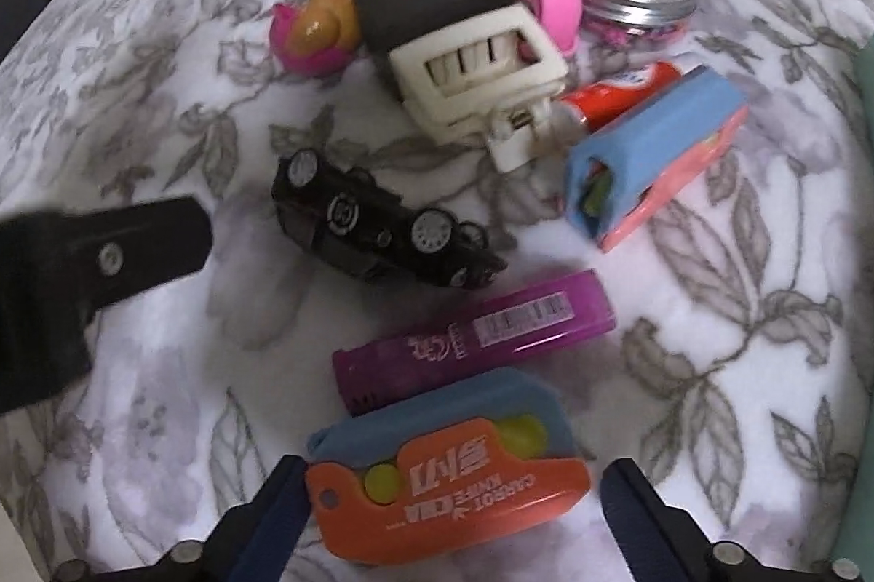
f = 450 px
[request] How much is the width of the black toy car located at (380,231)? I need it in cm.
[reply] ~2.4cm
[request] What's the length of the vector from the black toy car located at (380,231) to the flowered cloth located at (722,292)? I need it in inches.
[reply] ~4.2in
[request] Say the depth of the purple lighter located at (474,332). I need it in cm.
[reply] ~12.1cm
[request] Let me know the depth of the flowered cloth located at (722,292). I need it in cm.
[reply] ~12.5cm
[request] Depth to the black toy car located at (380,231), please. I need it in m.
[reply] ~0.110m
